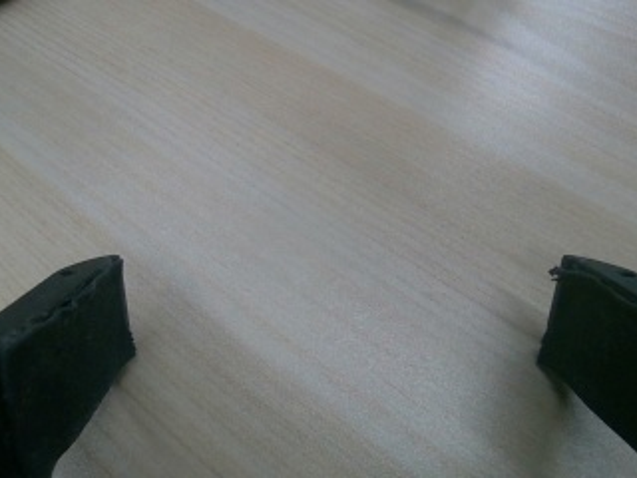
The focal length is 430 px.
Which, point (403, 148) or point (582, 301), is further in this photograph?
point (403, 148)

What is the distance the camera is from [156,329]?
9.8 cm

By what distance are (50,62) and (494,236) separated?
0.146 metres

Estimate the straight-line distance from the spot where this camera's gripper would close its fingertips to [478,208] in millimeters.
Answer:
43

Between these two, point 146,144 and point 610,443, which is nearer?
point 610,443

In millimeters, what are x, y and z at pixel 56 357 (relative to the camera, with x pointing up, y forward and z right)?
(-17, 60, -38)

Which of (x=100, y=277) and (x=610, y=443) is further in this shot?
(x=610, y=443)

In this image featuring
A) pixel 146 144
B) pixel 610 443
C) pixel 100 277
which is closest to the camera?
pixel 100 277

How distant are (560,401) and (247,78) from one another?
121 millimetres

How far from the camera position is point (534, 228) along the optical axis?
116 millimetres

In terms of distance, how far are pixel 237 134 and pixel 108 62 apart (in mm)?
54

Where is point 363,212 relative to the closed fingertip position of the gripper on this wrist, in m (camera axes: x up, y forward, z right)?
(0.014, 0.003, 0.009)

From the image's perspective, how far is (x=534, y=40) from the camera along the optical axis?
0.150 metres

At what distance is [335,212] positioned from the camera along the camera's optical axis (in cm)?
11.5

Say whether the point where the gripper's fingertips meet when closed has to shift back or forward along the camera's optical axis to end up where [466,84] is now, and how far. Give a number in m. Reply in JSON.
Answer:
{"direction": "forward", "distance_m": 0.027}

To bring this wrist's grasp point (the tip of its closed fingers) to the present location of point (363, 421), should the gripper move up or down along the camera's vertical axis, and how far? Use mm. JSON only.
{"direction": "down", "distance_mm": 32}

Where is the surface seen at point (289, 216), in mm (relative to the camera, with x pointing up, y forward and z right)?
(6, 114, -8)

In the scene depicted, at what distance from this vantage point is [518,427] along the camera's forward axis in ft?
0.305

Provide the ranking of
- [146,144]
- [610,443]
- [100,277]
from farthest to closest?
[146,144] → [610,443] → [100,277]

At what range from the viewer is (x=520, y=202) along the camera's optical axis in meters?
0.120

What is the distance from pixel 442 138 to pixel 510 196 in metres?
0.025

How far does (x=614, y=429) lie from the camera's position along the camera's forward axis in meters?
0.072

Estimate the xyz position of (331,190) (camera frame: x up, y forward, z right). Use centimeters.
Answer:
(1.3, 11.8, 0.3)

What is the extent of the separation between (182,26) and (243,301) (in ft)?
0.338

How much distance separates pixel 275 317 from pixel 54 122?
9.0cm

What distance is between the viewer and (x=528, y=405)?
9.5 cm

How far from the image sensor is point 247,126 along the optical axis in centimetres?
12.7
